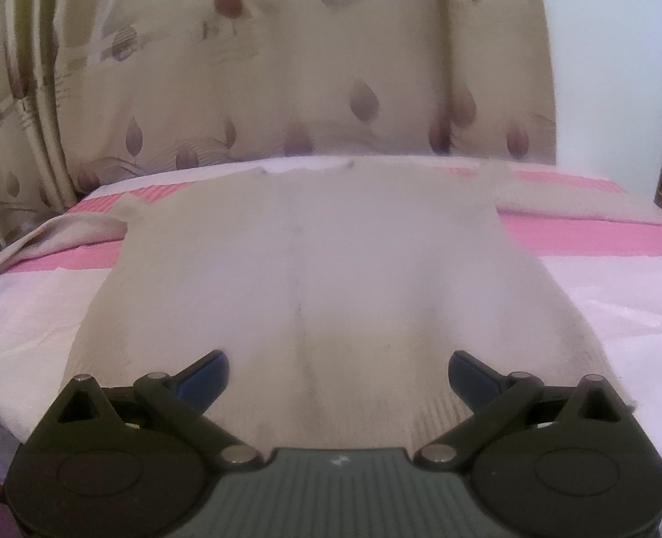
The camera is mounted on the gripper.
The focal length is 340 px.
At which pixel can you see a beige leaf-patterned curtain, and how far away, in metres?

<298, 83>, 0.575 m

